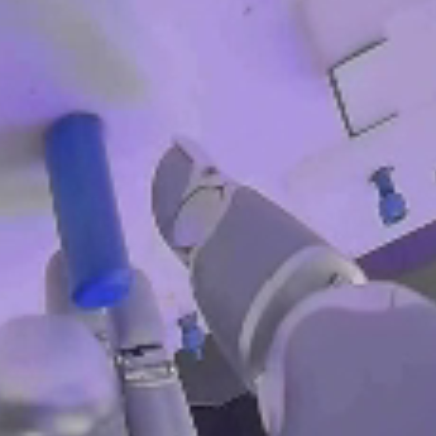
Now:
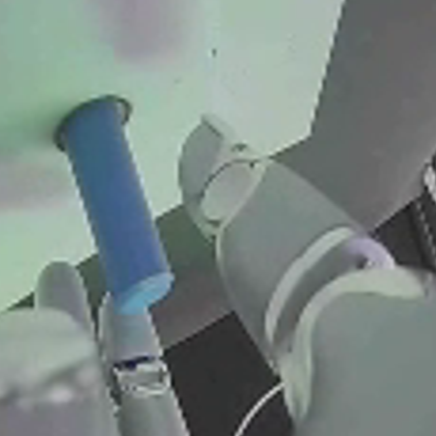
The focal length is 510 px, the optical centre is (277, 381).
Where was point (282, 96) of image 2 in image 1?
out of view
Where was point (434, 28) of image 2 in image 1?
out of view
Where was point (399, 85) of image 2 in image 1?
out of view
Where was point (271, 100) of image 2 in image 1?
out of view
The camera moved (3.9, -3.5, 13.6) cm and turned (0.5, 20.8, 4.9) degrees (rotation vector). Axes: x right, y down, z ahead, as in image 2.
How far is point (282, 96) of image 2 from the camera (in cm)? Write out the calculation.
Same point in image 1: out of view, so can't triangulate
Depth ~ 18.8 cm
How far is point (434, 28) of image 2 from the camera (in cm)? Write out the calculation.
Same point in image 1: out of view, so can't triangulate
Depth ~ 19.8 cm
